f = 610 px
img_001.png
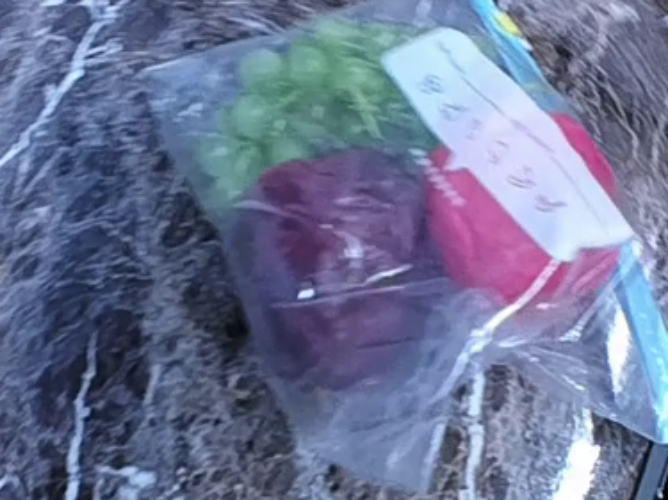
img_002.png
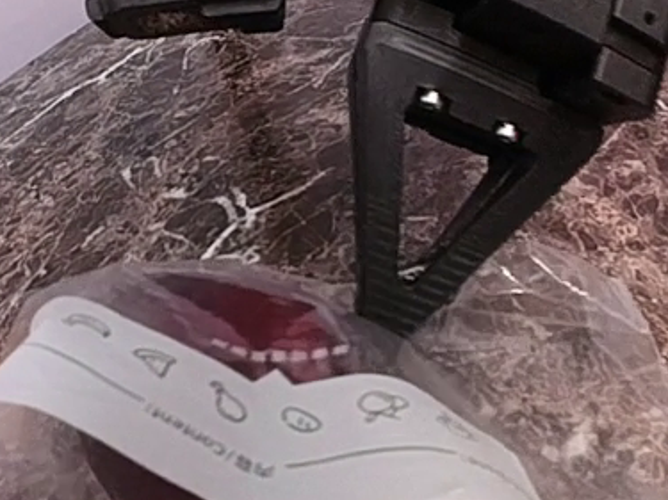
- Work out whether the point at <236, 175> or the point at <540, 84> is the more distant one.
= point at <236, 175>
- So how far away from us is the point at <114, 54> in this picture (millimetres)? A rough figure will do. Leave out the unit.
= 478
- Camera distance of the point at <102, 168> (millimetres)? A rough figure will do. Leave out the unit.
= 331
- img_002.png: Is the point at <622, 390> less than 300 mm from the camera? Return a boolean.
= true
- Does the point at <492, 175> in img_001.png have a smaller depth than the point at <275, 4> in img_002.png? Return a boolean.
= false
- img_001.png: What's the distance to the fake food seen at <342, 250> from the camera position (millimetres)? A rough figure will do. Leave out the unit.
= 191
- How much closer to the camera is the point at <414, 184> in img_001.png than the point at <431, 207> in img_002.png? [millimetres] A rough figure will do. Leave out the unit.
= 58
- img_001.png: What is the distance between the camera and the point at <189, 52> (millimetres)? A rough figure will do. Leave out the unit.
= 303
